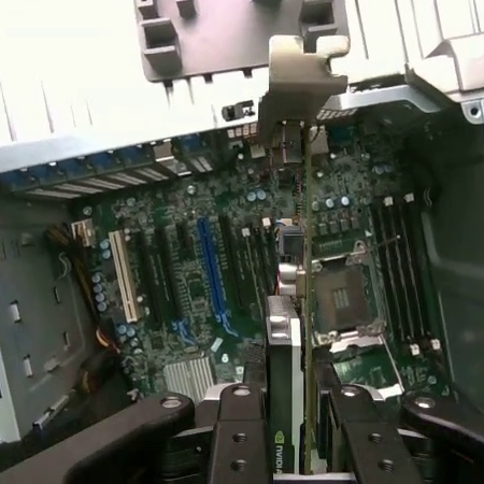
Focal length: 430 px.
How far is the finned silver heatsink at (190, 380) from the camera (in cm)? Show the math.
Physical size ≈ 4.5 cm
Endpoints: (167, 386), (213, 376)
Apparent size = √((213 - 167)² + (386 - 376)²) = 47 px
Depth = focal length × physical size / apparent size = 430 × 4.5 / 47 = 41.2 cm
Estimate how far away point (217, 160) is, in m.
0.36
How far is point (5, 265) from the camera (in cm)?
28.2
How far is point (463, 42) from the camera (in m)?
0.26
